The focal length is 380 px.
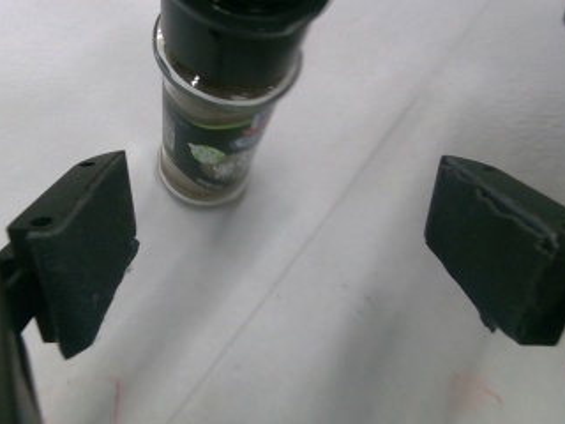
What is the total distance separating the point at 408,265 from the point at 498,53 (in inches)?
7.11

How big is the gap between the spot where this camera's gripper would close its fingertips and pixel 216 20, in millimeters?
47

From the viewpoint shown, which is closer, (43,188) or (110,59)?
(43,188)

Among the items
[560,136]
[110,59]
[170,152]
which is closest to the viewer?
[170,152]

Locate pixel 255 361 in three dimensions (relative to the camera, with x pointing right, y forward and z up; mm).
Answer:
(-11, 151, -59)

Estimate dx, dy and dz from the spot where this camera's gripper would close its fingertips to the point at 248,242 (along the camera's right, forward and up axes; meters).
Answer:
(-0.013, 0.061, -0.018)

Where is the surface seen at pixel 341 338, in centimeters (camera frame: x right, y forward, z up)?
(2.5, 16.4, -5.4)

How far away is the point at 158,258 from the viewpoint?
15.5 cm

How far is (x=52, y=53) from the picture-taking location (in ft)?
0.580

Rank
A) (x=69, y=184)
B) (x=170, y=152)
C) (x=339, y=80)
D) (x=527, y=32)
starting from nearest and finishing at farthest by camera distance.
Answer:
(x=69, y=184) → (x=170, y=152) → (x=339, y=80) → (x=527, y=32)

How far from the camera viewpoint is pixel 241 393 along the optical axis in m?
0.145

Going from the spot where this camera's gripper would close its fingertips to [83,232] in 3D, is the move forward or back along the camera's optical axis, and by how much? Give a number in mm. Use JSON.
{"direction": "back", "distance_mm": 36}

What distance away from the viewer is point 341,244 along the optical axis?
0.181m

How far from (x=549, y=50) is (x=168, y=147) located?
0.295 metres

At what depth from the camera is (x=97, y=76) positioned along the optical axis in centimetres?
17.9

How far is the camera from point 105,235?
7.9 cm

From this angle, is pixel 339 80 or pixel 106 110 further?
pixel 339 80

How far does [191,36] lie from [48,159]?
10.8 cm

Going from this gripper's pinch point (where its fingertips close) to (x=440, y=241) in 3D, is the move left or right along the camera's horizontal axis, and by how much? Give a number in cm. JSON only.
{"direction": "right", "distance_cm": 4.3}

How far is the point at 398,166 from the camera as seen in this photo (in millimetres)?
208

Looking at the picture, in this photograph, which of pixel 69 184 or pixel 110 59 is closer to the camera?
pixel 69 184

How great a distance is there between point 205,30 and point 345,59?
0.163 meters

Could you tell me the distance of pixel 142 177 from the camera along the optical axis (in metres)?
0.167

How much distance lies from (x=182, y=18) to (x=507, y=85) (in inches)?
9.73

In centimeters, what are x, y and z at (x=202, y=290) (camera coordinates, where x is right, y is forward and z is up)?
(-3.3, 15.5, -3.2)

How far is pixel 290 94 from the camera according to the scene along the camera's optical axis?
0.679 feet
